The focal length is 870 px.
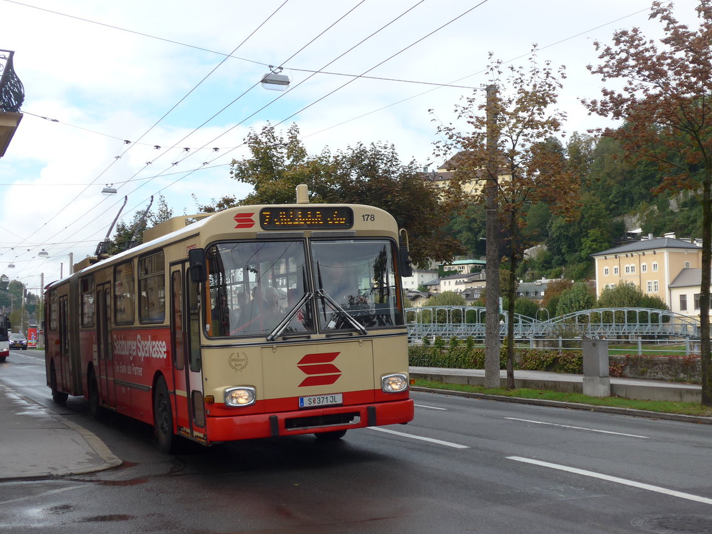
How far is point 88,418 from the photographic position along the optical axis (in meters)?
16.3

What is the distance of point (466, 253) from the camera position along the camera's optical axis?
116 feet

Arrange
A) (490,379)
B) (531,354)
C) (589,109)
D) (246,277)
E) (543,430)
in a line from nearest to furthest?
1. (246,277)
2. (543,430)
3. (589,109)
4. (490,379)
5. (531,354)

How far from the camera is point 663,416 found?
16473 mm

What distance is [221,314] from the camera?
9472 mm

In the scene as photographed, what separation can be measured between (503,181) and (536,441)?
11157mm

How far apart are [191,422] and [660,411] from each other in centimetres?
1034

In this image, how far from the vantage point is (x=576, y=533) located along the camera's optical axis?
6.42m

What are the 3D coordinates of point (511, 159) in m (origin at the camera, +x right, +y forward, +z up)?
(3.92, 21.85, 2.70)

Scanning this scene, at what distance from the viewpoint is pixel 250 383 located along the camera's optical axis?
935 centimetres

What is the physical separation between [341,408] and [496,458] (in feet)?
6.47

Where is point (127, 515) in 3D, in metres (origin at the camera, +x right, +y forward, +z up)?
(-2.00, 7.62, -2.18)

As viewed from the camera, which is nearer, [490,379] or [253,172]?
[490,379]

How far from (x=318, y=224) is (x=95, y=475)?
12.5 feet

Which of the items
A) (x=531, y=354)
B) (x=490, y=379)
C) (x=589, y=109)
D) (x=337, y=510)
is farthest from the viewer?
(x=531, y=354)

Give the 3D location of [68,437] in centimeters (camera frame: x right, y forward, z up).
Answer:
(-415, 1257, -246)

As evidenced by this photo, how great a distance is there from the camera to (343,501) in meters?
7.86

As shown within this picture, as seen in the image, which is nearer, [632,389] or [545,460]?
[545,460]

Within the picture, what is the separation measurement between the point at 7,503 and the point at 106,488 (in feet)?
3.52

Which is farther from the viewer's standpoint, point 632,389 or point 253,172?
point 253,172

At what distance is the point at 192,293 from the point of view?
392 inches

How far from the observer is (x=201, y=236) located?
9.66 metres

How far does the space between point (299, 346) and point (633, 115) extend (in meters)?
10.5
